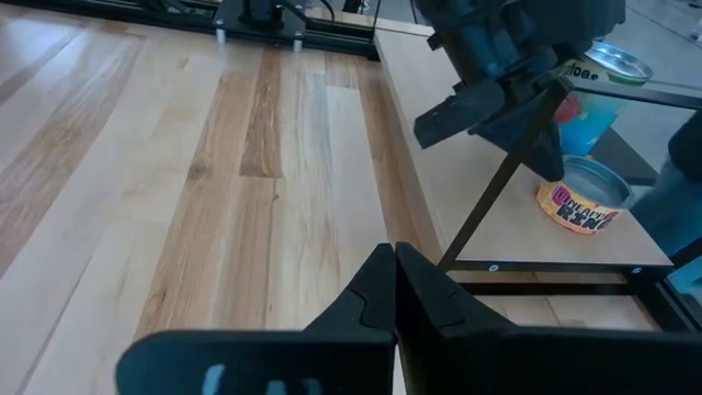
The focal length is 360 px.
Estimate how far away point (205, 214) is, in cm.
28.9
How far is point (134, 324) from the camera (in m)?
0.220
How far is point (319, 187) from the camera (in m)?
0.337
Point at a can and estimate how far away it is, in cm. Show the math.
Position in the image: (584, 201)
Opposite edges: (563, 177), (612, 221)
Span in pixels = √((612 - 563)² + (221 - 177)²) = 66 px
Physical span ≈ 5.4 cm
Distance from the camera = focal length × physical span / span in pixels = 360 × 5.4 / 66 = 29.5 cm
